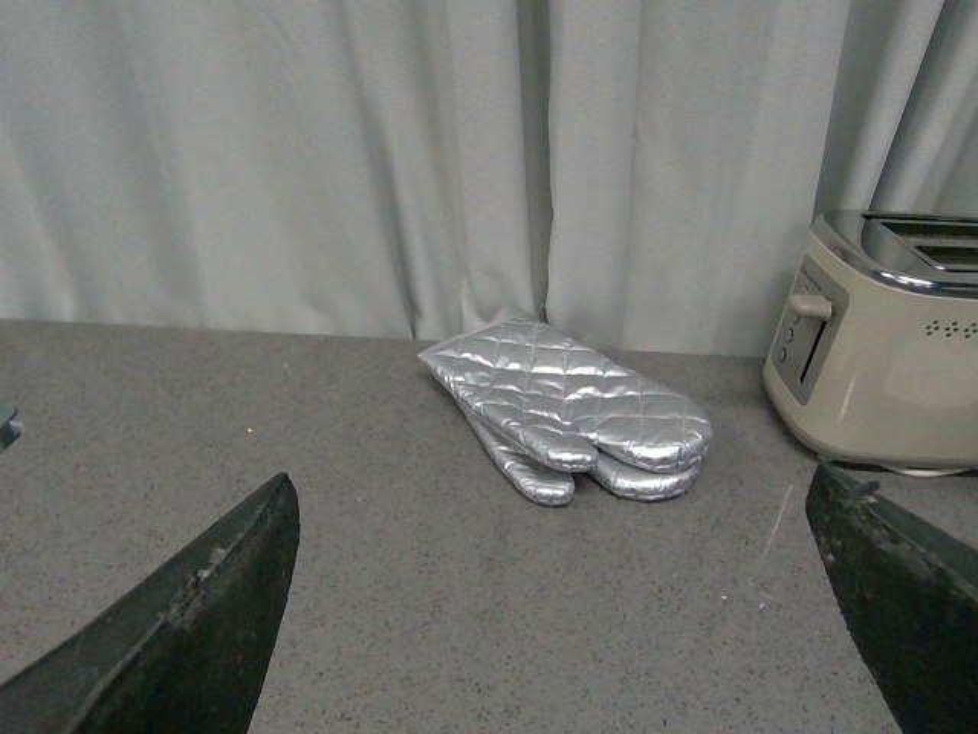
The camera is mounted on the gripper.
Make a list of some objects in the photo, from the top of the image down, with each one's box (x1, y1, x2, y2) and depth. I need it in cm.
- gray curtain: [0, 0, 978, 355]; 59.4 cm
- beige toaster: [763, 211, 978, 473]; 47.0 cm
- silver oven mitt: [419, 317, 712, 476]; 56.2 cm

